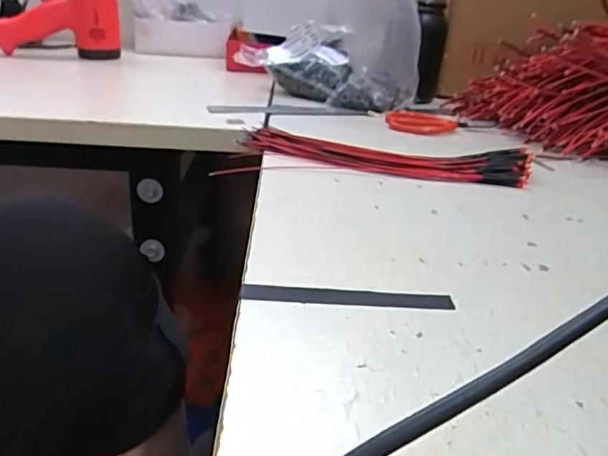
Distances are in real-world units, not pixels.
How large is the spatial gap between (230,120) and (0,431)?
0.380m

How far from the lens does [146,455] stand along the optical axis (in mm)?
418

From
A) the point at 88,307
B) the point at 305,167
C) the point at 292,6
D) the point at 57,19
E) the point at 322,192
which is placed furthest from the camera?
the point at 292,6

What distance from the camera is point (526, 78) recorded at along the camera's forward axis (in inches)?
25.26

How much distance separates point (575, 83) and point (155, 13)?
28.71 inches

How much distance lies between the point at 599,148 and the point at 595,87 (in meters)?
0.066

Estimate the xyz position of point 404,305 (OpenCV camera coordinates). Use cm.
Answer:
(5.5, 4.2, 30.5)

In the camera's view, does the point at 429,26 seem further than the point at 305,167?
Yes

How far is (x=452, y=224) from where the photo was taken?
1.350ft

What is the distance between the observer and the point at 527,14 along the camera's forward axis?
0.923m

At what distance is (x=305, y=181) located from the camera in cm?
47.1

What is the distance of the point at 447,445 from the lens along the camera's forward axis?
8.40 inches

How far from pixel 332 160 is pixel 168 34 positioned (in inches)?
24.85

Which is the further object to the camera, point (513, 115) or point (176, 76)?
point (176, 76)

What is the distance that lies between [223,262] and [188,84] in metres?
0.344

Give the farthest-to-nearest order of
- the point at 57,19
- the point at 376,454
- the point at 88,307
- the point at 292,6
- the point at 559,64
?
the point at 292,6
the point at 57,19
the point at 559,64
the point at 88,307
the point at 376,454

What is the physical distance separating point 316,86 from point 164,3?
43.5 centimetres

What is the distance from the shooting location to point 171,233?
0.700m

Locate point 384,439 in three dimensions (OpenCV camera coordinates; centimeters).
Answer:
(2.4, 6.2, 16.6)

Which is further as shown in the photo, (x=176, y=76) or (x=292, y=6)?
(x=292, y=6)

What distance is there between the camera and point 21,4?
1.013m

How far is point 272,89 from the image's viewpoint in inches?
31.82

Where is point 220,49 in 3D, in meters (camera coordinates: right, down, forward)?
(-0.151, -0.323, 1.015)
